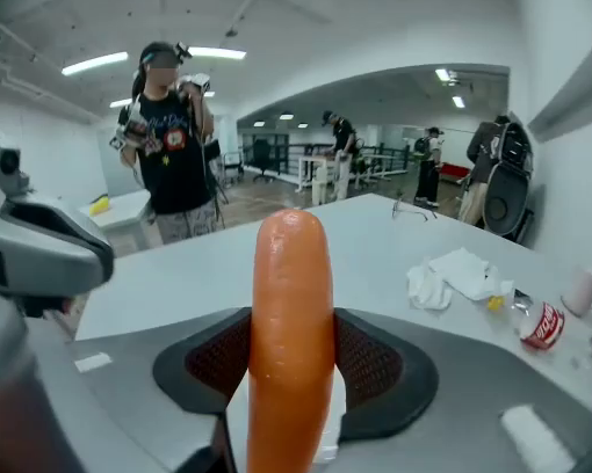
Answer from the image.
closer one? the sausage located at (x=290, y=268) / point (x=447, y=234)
the sausage located at (x=290, y=268)
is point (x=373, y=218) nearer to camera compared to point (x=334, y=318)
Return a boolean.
false
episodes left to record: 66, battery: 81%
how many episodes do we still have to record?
There are 66 episodes left to record.
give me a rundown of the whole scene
A gripper holds a long, smooth orange object upright in front of a big white table. The table has crumpled white tissue, a bottle with a red label and a pair of glasses on it. Several people are standing around the large, white-walled room behind it, one of them in a black T-shirt with a colourful print.
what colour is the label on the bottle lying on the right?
The bottle's label is red.
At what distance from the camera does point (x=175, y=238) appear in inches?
~31.2in
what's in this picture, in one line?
A wide-angle gripper view of a long orange item held between dark finger pads, with a white table and several people in a workshop-like room behind.
